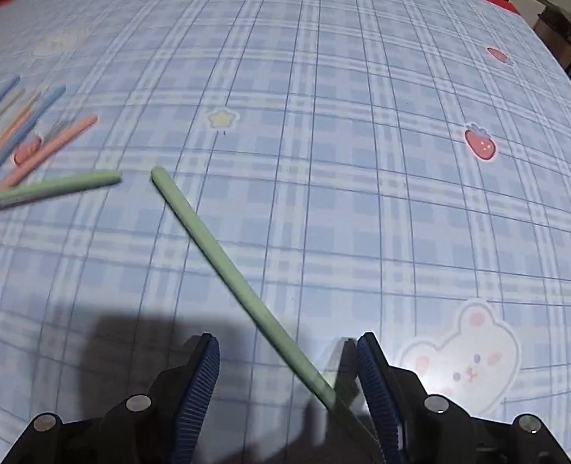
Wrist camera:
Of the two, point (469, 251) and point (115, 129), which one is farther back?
Point (115, 129)
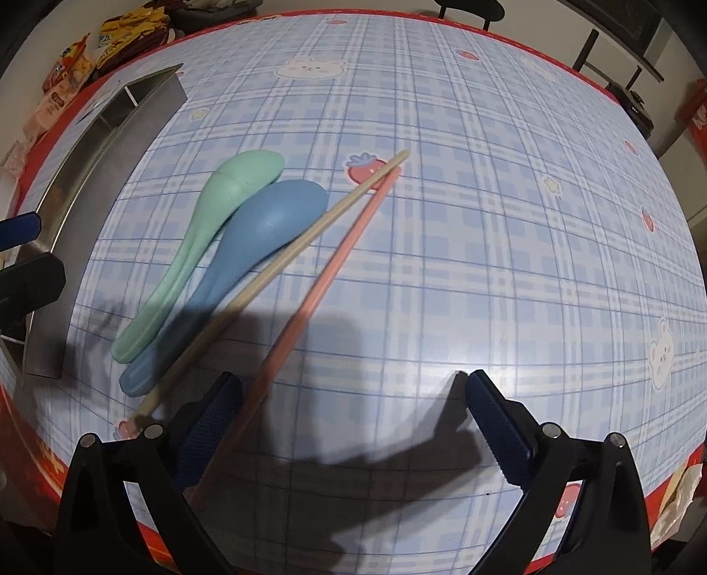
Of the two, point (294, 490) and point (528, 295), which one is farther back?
Point (528, 295)
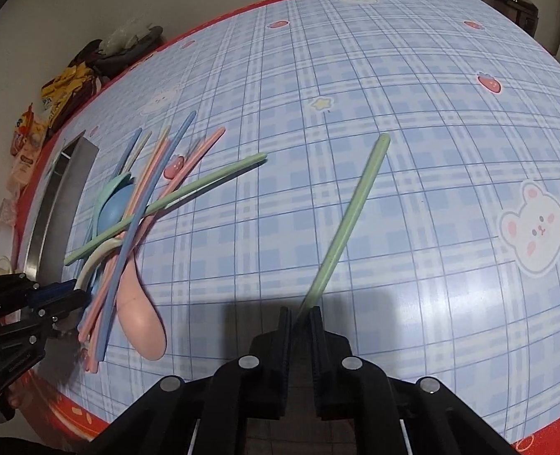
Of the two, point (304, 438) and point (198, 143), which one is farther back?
Point (198, 143)
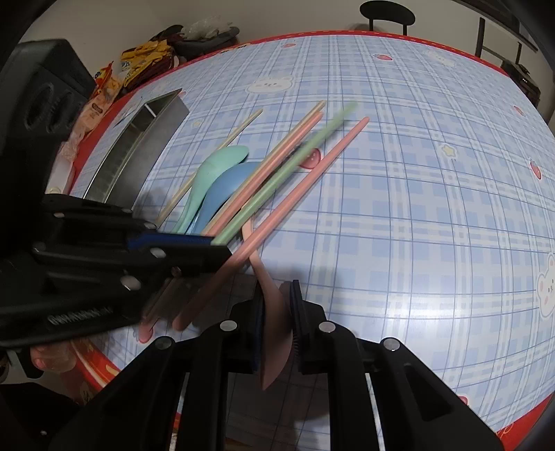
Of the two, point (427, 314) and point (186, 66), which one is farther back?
Point (186, 66)
